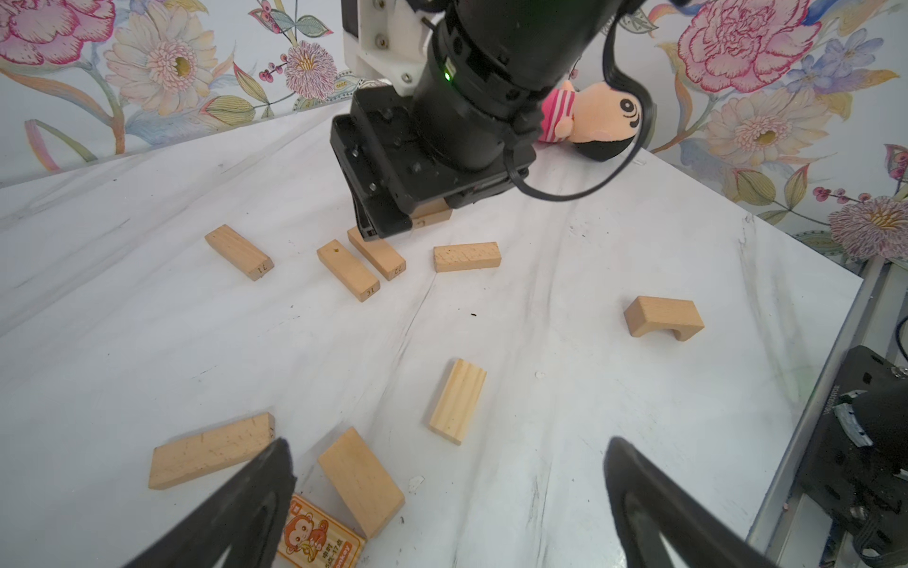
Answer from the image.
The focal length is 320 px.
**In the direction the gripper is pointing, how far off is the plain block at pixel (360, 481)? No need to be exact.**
~7 cm

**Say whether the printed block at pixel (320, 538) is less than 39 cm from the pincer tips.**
Yes

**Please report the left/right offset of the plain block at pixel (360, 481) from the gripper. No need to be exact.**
6 cm to the left

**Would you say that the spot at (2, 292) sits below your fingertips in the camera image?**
No

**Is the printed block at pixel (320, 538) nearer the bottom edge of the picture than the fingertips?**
Yes

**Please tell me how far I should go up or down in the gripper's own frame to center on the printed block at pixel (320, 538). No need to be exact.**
15 cm down

